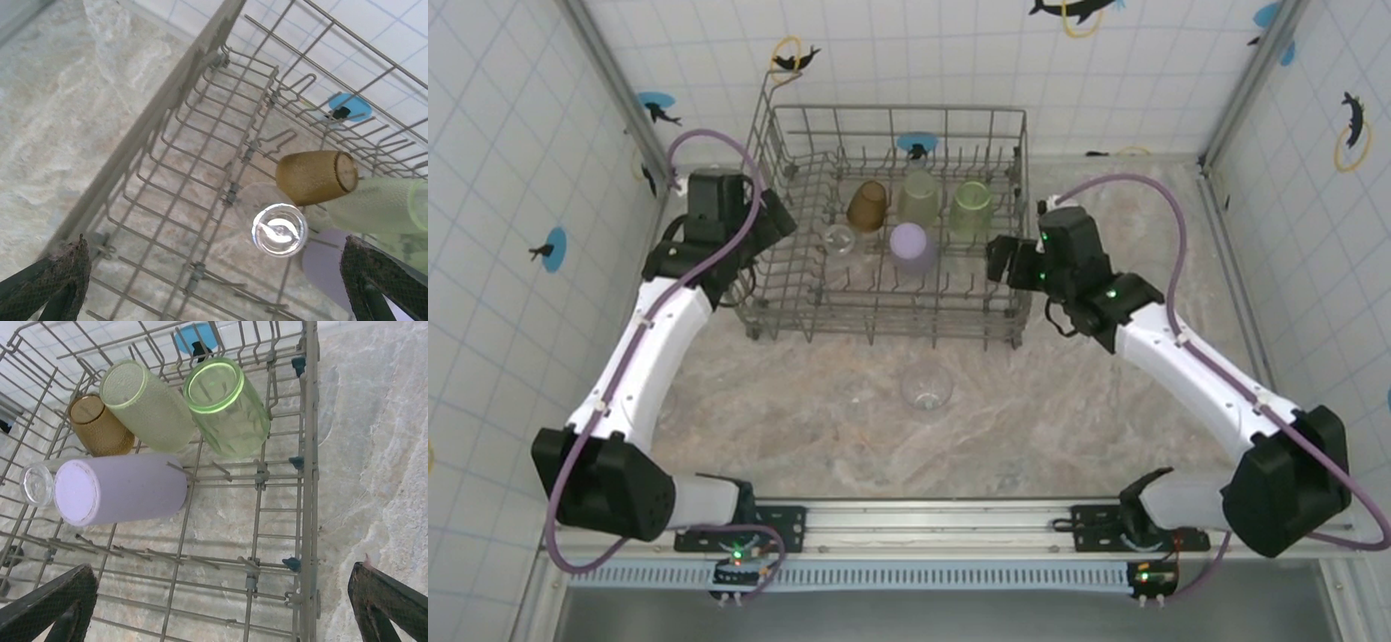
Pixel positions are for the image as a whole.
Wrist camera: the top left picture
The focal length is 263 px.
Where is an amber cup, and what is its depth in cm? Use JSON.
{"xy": [314, 176], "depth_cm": 30.9}
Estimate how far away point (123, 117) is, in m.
0.372
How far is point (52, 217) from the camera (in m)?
0.299
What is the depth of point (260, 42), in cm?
45.7
